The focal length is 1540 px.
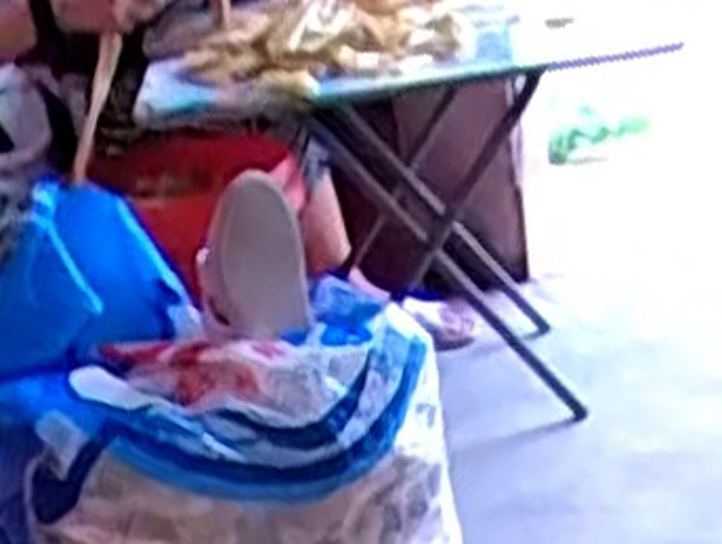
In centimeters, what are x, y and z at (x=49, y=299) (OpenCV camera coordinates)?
(-27.5, 2.5, 141.4)

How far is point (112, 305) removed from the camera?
4.585 ft

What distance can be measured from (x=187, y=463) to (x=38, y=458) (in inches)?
4.88

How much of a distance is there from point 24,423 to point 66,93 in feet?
2.937

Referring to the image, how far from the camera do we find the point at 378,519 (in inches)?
50.26

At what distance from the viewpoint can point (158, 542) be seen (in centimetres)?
123.0

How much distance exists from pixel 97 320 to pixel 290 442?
0.855 feet

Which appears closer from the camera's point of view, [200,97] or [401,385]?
[401,385]

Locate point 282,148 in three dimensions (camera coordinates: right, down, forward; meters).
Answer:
(-0.097, -0.154, 1.967)

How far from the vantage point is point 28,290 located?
1.426m

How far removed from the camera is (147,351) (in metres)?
1.344

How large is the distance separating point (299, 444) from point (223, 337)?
0.416 feet

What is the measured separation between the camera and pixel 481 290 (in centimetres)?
205.6

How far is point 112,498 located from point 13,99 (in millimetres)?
912

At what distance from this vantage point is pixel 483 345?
2036mm

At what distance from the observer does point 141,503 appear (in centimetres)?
122.6

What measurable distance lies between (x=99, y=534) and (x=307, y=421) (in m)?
0.184

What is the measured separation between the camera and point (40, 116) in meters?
2.059

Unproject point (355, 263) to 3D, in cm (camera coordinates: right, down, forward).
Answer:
(-0.6, -1.1, 212.9)
